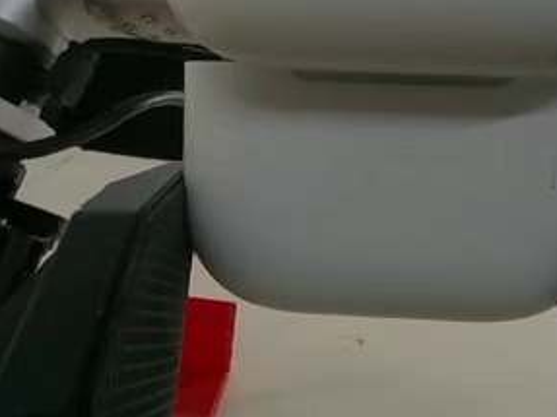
Less than 4.6 cm between the lens and point (350, 284)? Yes or no? no
Can you tell how far point (325, 30) is from the camera (cm)? Leave out the unit. 7.4
distance from camera to point (346, 346) (cm)? Leave out the unit. 45.5
From where this photo was taken, how far away is point (523, 280) (cm)? Leave out the unit. 8.6
